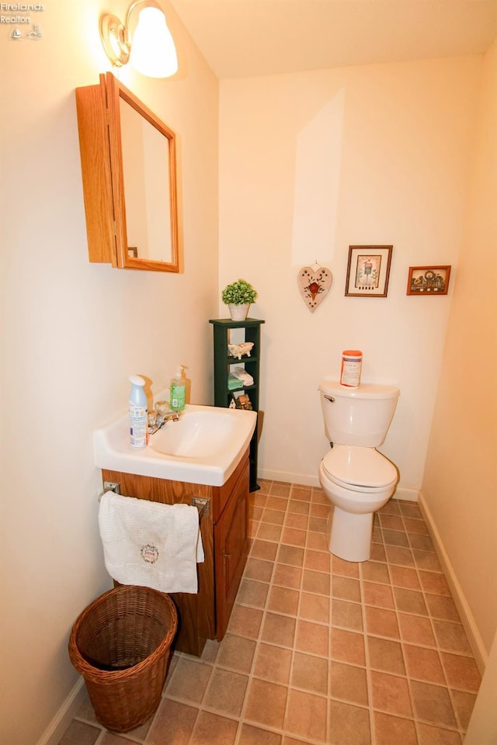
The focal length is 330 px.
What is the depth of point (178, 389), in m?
1.484
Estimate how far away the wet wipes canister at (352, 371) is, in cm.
203.9
